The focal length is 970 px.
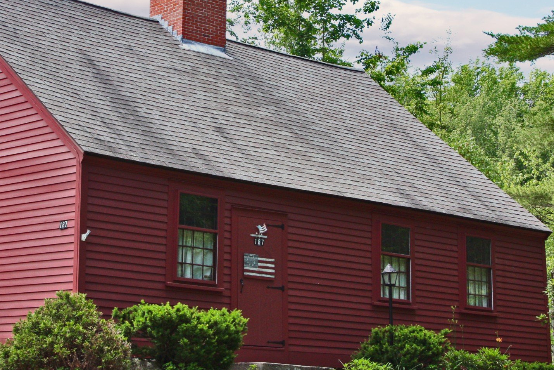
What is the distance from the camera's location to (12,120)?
15.2m

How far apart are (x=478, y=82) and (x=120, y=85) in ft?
143

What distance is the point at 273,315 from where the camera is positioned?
16.5 metres

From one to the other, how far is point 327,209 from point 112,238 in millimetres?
4601

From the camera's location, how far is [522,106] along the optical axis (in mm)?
53169

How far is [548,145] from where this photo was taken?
58.3 ft

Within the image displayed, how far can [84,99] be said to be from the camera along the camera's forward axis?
15.4 m

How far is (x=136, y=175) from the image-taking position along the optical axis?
14.7m

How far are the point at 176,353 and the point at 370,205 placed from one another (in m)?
5.86

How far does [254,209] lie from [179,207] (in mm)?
1571

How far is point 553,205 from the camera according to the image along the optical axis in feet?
61.8

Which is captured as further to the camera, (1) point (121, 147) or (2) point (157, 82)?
(2) point (157, 82)

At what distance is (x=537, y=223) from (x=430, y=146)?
294 cm

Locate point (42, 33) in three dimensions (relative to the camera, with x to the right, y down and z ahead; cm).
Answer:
(-418, -269, 1703)

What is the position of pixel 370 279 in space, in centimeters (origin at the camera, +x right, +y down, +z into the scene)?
(171, 173, 1818)

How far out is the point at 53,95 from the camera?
14.8 m

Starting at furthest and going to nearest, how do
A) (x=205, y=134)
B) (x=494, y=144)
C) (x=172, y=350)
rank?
1. (x=494, y=144)
2. (x=205, y=134)
3. (x=172, y=350)

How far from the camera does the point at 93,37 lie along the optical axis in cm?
1810

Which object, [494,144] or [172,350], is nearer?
[172,350]

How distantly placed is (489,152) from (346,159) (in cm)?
3272

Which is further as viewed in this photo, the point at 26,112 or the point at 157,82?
the point at 157,82

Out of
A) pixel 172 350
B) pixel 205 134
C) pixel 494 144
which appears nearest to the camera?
pixel 172 350

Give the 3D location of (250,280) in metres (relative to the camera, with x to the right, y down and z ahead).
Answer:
(-0.44, 1.58, 16.25)
